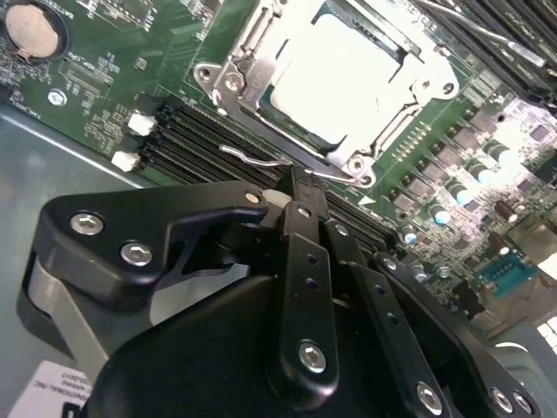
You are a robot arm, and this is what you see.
(1) At what distance from the camera does the cpu cover at [245, 97] appear, in centimeters? A rough figure will do.
Solution: 15 cm
(2) Pixel [80, 137] — depth, in centimeters? A rough figure will do.
Solution: 17 cm
(3) What's the distance to pixel [122, 214] from the camera position, in centimeters? A rough figure will do.
Solution: 8 cm
(4) Pick the farther one: pixel [117, 301] or pixel [316, 31].
Solution: pixel [316, 31]
(5) How far does the camera sit from pixel [458, 403], in centimeters? A rough figure will do.
Solution: 8 cm
